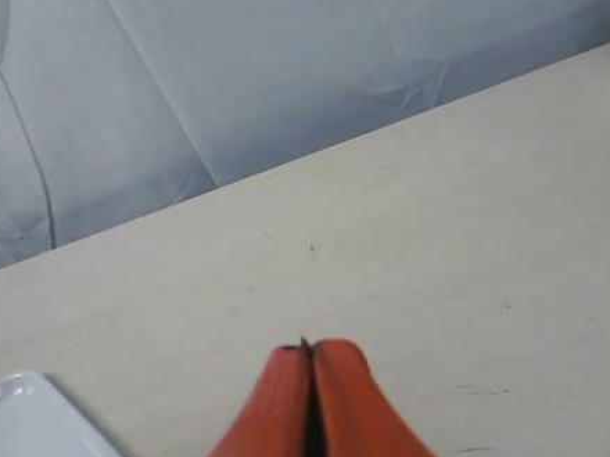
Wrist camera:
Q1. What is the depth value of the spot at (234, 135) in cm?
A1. 75.2

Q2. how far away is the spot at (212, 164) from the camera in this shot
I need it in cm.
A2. 77.0

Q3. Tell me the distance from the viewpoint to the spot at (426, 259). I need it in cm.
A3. 49.7

